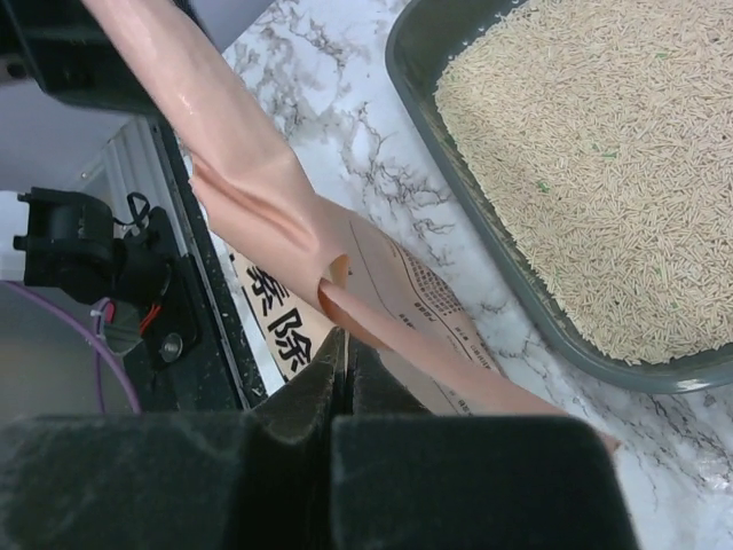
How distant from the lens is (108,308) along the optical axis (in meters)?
0.539

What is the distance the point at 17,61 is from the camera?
0.171 metres

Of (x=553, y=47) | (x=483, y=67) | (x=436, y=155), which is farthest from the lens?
(x=483, y=67)

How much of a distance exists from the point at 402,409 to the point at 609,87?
34.0 cm

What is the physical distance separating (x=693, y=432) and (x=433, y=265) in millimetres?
198

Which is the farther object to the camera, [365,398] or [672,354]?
[672,354]

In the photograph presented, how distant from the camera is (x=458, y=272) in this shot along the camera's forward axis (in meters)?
0.349

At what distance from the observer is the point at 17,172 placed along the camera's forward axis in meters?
0.636

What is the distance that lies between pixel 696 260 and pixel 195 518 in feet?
1.049

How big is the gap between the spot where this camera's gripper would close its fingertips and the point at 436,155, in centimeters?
20.4

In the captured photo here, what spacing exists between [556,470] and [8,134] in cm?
77.8

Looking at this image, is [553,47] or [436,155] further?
[553,47]

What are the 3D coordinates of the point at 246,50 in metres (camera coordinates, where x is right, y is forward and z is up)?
(-0.155, 0.565, 0.286)

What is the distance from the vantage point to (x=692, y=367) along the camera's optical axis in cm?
25.4

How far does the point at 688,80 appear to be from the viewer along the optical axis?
302 millimetres

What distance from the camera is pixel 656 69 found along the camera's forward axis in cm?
31.5

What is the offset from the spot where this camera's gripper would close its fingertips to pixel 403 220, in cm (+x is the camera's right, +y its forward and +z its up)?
(3.5, 23.6, 6.8)

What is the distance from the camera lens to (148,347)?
482 millimetres

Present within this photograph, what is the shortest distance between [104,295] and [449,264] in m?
0.335

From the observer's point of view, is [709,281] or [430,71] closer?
[709,281]

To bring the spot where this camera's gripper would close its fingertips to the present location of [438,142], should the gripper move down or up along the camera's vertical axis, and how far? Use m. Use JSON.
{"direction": "up", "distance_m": 0.114}

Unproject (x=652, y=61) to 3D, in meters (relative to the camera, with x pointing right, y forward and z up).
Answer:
(0.202, 0.318, 0.155)

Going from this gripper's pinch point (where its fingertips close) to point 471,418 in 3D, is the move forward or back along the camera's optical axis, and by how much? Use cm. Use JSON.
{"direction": "back", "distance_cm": 11.4}

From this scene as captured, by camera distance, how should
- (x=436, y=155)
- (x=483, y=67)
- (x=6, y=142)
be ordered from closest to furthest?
1. (x=436, y=155)
2. (x=483, y=67)
3. (x=6, y=142)

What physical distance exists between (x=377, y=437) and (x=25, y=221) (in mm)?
453

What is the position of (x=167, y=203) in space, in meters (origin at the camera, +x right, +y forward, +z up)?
(-0.248, 0.551, 0.091)

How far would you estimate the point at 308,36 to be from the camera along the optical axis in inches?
20.29
